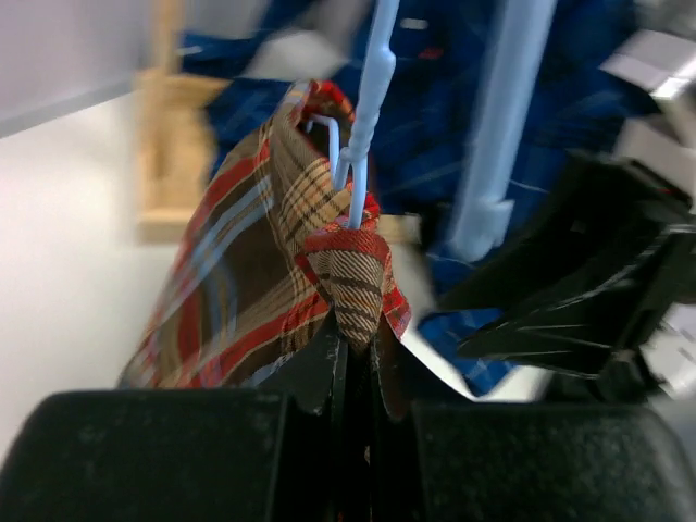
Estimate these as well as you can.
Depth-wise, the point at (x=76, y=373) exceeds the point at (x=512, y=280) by 5.7 inches.
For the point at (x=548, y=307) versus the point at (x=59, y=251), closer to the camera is the point at (x=548, y=307).
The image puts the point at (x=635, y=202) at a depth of 7.9 inches.
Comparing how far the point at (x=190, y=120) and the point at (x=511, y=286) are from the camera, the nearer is the point at (x=511, y=286).
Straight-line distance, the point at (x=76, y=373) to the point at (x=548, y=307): 16.6 inches.
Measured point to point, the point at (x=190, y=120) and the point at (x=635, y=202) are 22.2 inches apart.
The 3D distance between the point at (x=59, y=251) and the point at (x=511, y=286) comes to 18.0 inches.
